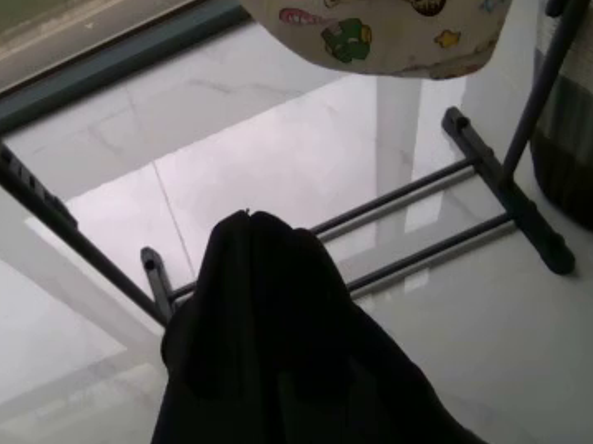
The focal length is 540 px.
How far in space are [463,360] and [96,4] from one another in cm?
118.3

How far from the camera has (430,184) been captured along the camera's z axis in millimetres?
1192

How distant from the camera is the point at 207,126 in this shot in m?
1.327

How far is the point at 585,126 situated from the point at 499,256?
292 mm

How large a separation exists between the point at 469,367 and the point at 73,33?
1220 millimetres

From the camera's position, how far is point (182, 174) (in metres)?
1.270

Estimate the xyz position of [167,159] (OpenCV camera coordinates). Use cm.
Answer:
(-31.7, -15.4, 129.5)

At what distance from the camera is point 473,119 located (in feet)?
4.126

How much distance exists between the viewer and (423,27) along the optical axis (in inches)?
21.01

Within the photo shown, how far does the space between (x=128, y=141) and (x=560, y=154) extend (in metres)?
0.935

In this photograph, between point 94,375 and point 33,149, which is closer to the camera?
point 94,375

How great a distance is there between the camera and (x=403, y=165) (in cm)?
122.2

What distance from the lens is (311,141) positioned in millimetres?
1277

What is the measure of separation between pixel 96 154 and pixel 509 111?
963 millimetres

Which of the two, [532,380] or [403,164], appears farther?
[403,164]

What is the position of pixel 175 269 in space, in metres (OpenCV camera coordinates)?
(-0.266, 0.106, 1.156)

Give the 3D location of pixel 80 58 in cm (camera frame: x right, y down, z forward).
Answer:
(-58.6, -44.6, 140.0)

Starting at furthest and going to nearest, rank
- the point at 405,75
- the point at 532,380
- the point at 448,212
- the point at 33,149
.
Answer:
the point at 33,149
the point at 448,212
the point at 532,380
the point at 405,75

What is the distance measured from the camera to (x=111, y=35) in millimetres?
1410

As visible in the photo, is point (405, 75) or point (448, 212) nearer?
point (405, 75)

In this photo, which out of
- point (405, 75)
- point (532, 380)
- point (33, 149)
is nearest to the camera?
point (405, 75)

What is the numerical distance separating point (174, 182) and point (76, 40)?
19.73 inches

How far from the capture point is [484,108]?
4.165 feet
